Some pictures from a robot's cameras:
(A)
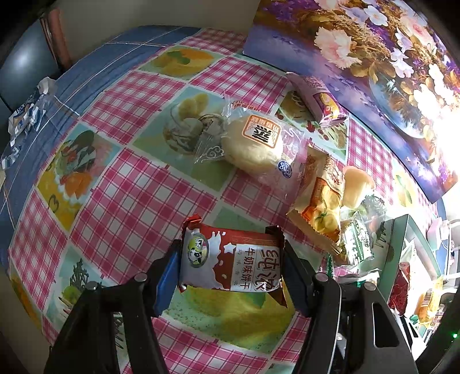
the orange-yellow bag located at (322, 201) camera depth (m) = 0.12
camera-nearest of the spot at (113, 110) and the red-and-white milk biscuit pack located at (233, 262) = red-and-white milk biscuit pack located at (233, 262)
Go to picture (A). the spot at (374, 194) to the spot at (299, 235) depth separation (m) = 0.03
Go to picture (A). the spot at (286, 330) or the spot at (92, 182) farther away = spot at (92, 182)
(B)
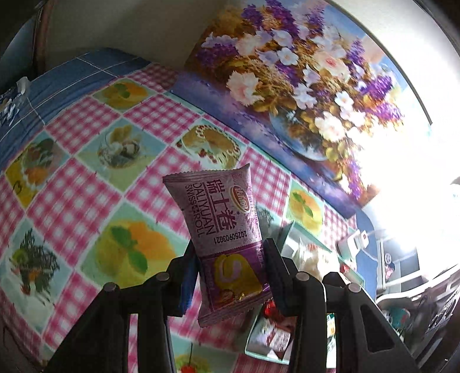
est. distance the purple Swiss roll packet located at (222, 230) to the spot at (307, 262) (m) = 0.21
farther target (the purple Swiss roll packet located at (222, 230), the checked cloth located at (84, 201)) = checked cloth
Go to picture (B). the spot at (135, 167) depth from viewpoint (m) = 0.25
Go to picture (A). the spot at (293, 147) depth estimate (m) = 0.15
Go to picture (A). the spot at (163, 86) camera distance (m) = 0.20
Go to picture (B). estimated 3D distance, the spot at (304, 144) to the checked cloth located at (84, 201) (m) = 0.43
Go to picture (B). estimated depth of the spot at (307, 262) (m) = 0.24
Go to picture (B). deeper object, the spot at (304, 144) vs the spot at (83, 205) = spot at (304, 144)
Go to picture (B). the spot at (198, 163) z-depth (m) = 0.31
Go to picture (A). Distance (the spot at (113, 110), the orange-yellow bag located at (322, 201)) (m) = 0.27
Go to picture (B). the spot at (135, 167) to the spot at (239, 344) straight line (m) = 0.30
